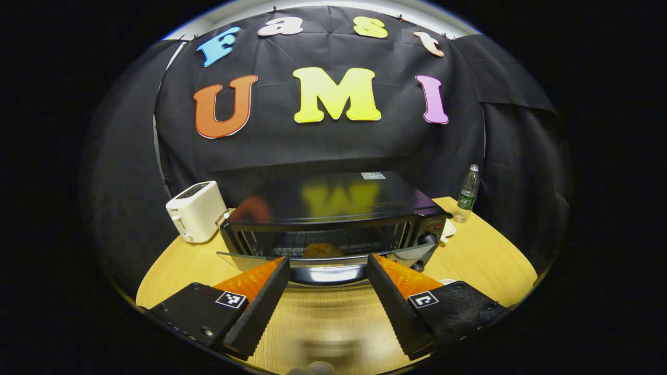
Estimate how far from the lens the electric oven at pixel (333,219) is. Approx. 19.6 centimetres
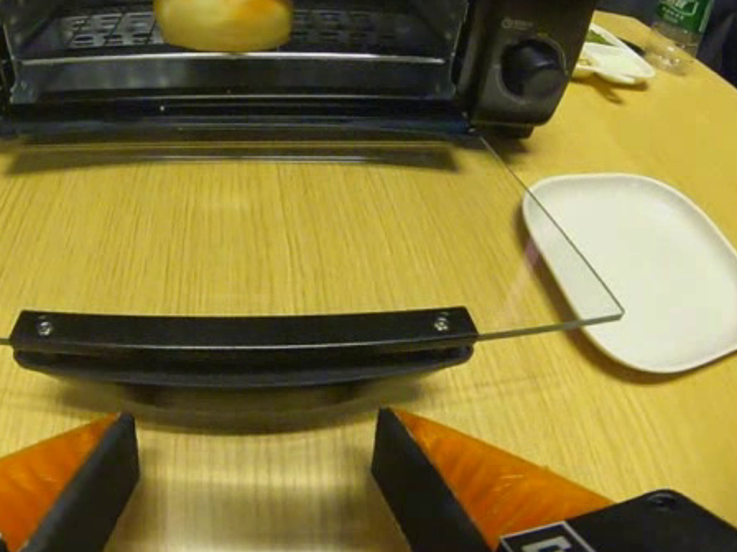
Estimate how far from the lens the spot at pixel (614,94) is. Approx. 38.2 centimetres
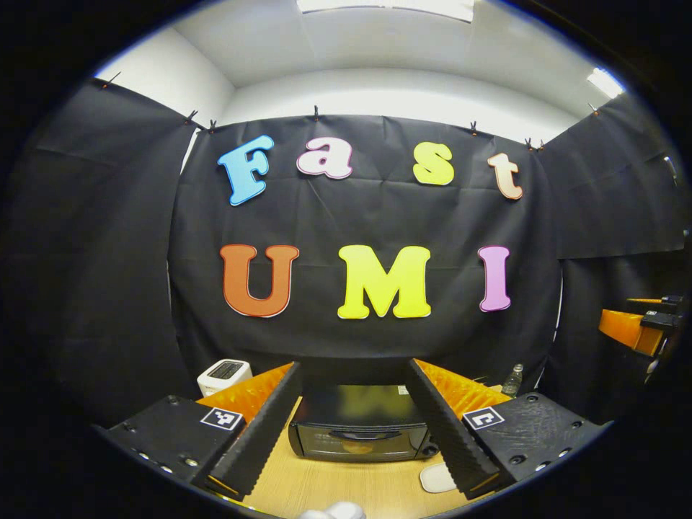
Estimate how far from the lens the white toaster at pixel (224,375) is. Approx. 51.6 centimetres
